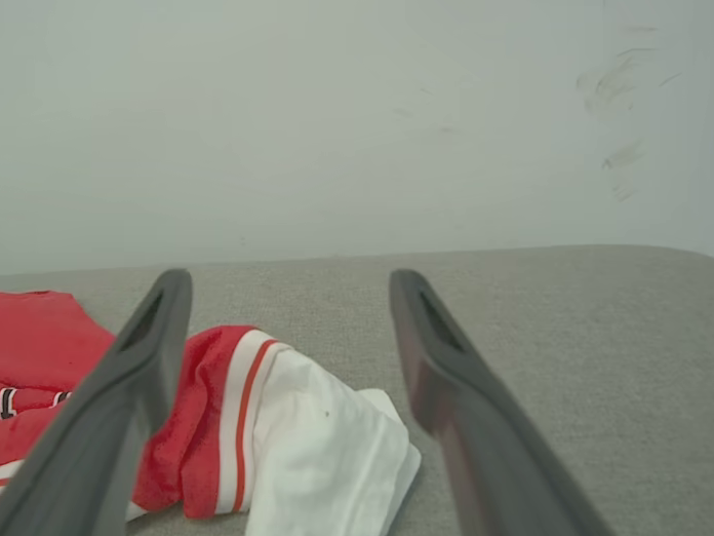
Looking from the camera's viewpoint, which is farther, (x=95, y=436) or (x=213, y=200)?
(x=213, y=200)

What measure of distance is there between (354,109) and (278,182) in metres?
0.132

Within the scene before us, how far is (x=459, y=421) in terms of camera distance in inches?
2.99

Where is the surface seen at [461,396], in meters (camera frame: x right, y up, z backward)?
(0.015, -0.019, -0.078)

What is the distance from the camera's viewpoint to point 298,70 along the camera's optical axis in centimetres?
58.1

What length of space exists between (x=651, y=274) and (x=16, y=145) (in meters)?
0.730

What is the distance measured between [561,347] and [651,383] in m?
0.052

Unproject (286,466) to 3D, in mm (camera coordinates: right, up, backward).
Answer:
(-29, -81, -204)

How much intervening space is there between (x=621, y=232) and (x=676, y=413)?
454mm

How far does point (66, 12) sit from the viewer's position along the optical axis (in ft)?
1.759

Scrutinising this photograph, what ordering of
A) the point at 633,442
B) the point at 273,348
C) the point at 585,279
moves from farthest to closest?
the point at 585,279, the point at 633,442, the point at 273,348

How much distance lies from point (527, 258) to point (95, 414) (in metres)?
0.444

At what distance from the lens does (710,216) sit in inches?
27.10

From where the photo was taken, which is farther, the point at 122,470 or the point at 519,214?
the point at 519,214

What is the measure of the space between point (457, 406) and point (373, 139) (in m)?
0.574

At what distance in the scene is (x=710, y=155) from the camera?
0.652 m

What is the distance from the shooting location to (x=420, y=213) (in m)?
0.670

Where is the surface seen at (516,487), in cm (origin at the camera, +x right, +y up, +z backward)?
(2.0, -2.7, -6.6)

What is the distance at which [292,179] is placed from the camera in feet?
2.103

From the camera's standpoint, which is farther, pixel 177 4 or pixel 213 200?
pixel 213 200

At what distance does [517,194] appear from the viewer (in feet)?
2.177

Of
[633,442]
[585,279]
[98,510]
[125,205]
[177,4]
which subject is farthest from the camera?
[125,205]

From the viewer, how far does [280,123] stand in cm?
60.8
